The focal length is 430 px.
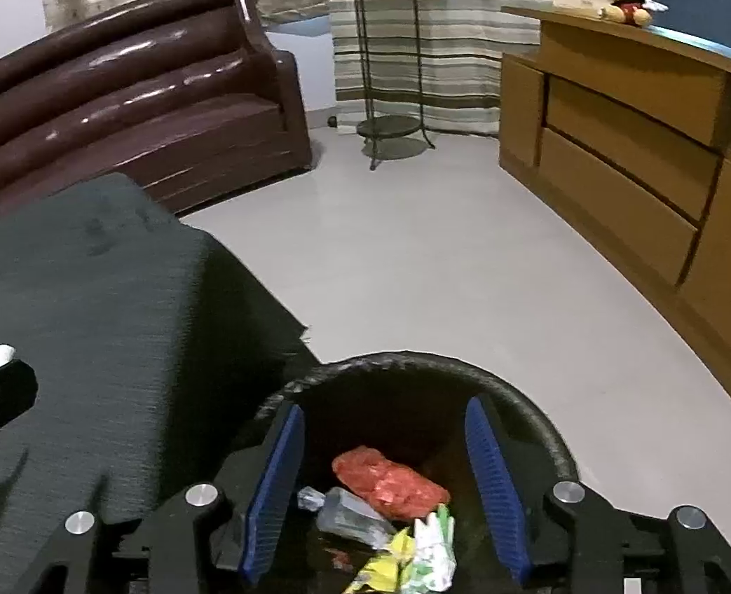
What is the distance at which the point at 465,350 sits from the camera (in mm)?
946

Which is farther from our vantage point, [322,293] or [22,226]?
[322,293]

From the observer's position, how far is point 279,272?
1268 mm

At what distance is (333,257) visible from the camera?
129.4 centimetres

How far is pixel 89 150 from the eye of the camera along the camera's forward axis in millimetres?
1550

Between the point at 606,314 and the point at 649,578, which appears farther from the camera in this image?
the point at 606,314

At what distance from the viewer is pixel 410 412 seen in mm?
323

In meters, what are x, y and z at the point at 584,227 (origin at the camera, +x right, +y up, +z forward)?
(0.673, 0.219, 1.194)

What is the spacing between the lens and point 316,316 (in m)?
1.097

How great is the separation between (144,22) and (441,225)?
1729mm

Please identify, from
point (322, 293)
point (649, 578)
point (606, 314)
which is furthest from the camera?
point (322, 293)

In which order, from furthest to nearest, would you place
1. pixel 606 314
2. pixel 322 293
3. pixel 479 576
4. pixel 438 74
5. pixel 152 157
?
1. pixel 438 74
2. pixel 152 157
3. pixel 322 293
4. pixel 606 314
5. pixel 479 576

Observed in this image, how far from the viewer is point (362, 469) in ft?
1.053

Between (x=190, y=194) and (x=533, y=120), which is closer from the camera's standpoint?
(x=533, y=120)

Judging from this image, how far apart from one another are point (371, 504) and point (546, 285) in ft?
3.064

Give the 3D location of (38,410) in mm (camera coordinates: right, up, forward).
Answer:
(-176, -59, 175)

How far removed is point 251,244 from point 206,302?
120.9cm

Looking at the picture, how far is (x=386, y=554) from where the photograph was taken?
0.278 metres

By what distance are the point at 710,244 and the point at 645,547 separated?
943 mm

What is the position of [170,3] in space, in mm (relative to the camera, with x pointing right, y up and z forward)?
(-955, 1416, 1553)

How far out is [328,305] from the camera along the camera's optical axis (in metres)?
1.124

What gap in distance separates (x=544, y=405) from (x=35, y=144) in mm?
2235

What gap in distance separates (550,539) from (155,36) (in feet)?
7.503
